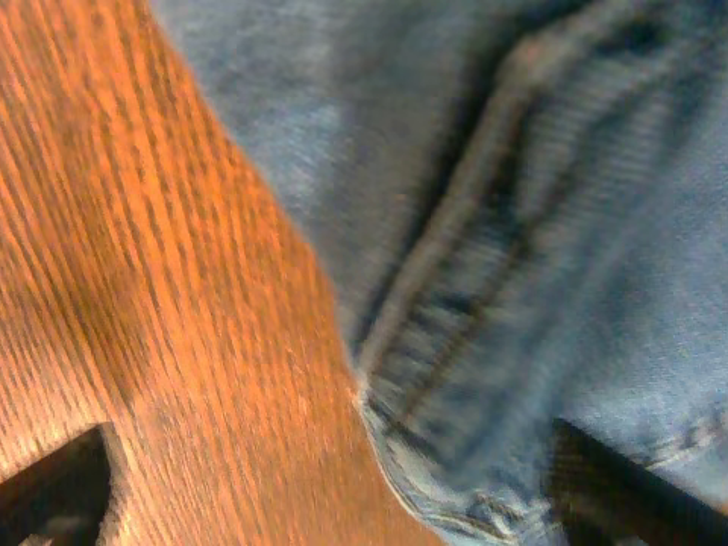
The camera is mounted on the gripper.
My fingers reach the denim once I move 0.041 meters right, 0.050 meters up and 0.026 meters forward.
